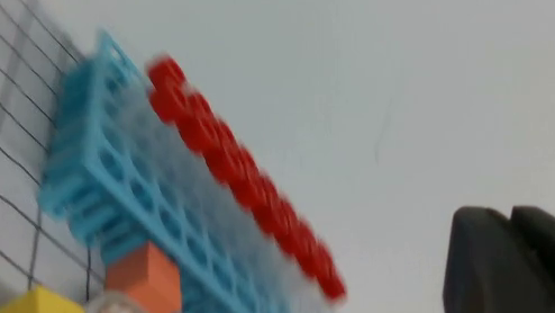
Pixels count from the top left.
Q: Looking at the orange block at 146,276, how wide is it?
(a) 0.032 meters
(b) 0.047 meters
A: (b) 0.047 meters
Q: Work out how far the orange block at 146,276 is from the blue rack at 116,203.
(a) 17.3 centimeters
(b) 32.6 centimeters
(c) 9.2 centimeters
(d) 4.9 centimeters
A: (d) 4.9 centimeters
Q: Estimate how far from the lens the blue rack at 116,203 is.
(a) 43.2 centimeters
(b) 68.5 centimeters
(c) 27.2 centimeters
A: (a) 43.2 centimeters
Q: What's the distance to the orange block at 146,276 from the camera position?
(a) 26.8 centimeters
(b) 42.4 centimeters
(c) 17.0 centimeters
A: (b) 42.4 centimeters
